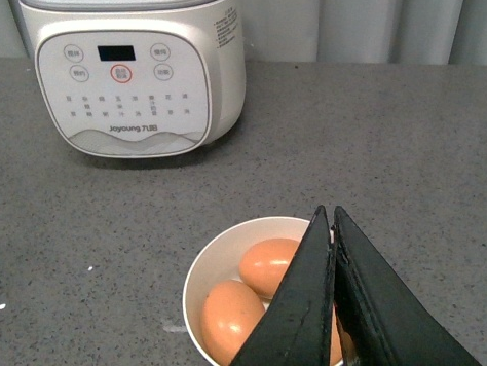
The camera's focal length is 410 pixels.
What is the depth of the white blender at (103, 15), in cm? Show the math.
True size ≈ 18.8 cm
Endpoints: (24, 15), (238, 15)
Size in pixels = 238 − 24 = 214 px
Distance = focal length × true size ÷ size in pixels = 410 × 18.8 ÷ 214 = 36.0 cm
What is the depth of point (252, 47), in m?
0.64
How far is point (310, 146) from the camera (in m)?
0.46
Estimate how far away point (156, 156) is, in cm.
44.5
